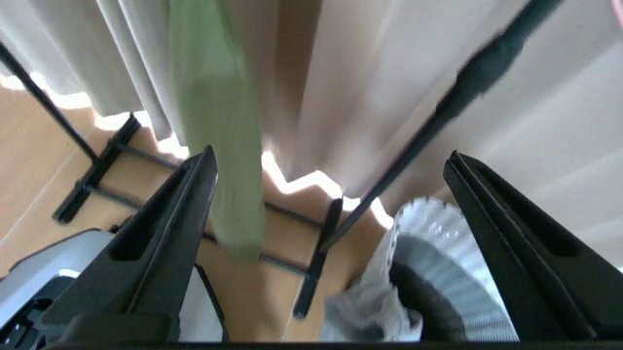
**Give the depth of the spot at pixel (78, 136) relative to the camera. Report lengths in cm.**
92.5

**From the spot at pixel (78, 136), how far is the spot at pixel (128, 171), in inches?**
6.8

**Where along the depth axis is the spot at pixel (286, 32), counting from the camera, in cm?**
55.6

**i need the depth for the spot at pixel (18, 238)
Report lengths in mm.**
862

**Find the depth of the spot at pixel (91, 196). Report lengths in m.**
0.932

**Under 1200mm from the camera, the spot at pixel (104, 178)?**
Yes

